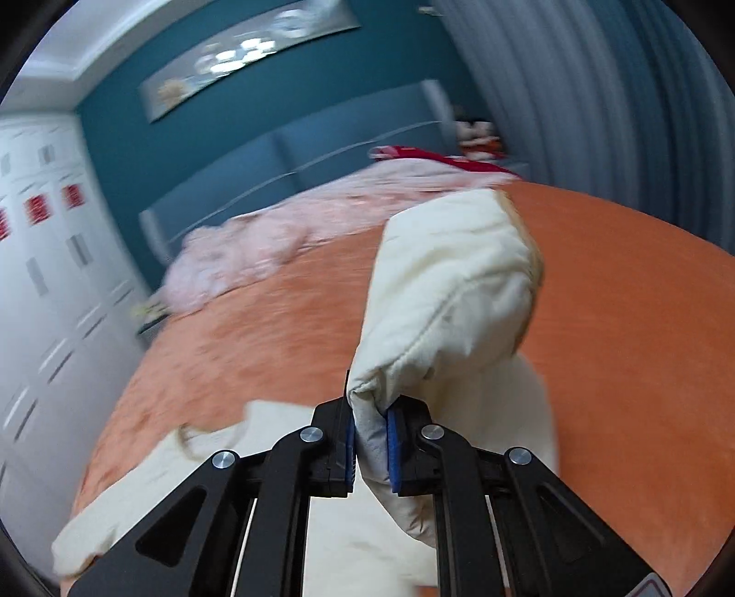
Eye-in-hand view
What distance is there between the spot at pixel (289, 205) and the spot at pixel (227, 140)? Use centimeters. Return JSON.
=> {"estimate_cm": 73.8}
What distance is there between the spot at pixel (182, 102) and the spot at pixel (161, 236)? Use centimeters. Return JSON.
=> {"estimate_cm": 91.4}
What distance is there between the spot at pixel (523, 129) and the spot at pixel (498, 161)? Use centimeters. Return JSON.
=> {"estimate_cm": 28.6}
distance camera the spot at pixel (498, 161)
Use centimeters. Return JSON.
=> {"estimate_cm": 148.3}
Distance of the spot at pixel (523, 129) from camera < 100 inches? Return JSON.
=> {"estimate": true}
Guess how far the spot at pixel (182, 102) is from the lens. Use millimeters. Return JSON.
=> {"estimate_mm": 1169}
